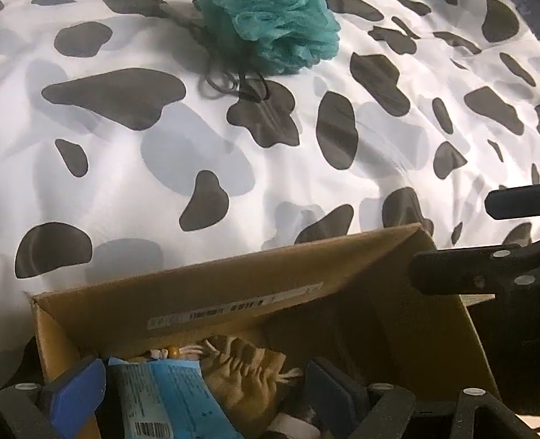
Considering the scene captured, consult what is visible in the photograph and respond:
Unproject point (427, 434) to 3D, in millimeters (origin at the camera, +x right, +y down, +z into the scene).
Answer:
(39, 49, 84)

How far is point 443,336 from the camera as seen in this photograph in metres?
0.280

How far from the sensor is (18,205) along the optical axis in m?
0.218

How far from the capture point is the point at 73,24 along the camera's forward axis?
0.323 metres

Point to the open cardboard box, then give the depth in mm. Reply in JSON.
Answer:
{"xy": [255, 299], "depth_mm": 277}

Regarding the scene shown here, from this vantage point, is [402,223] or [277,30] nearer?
[277,30]

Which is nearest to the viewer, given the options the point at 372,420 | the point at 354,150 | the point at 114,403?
the point at 372,420

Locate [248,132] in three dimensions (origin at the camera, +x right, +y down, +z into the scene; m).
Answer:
(-0.015, -0.064, 0.307)

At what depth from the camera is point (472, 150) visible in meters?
0.425

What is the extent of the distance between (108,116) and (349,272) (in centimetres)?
20.7

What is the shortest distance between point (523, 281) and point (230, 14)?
0.274 m

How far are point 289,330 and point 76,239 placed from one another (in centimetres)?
20.7

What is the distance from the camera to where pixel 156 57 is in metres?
0.330

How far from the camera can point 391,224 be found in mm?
362

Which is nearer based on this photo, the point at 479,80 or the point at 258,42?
the point at 258,42

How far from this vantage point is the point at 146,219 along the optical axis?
0.841 feet

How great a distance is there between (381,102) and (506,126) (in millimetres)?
205

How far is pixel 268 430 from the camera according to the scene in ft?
0.956
